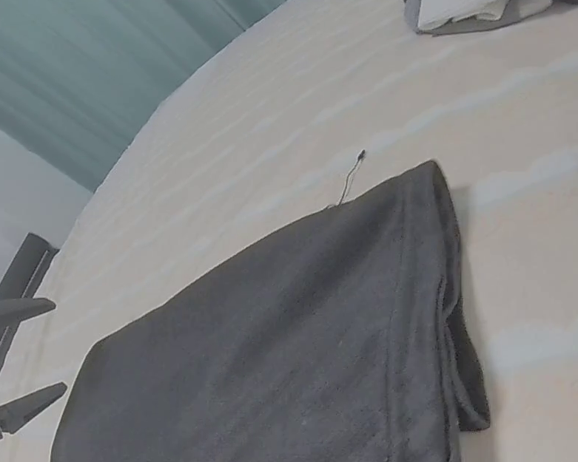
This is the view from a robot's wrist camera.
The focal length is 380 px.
Which sits in front relative to the camera, point (437, 31) or point (54, 104)? Answer in a sentence.
=> Comparing point (437, 31) and point (54, 104), the smaller distance from the camera belongs to point (437, 31).
I want to know how far point (7, 202) is from point (513, 301). Tell me briefly.
=> The straight-line distance between point (7, 202) and point (513, 301) is 2.752 metres.
Estimate the distance between the camera and point (203, 309). Tell me briefly.
=> The distance between the lens and point (203, 309) is 0.219 metres.
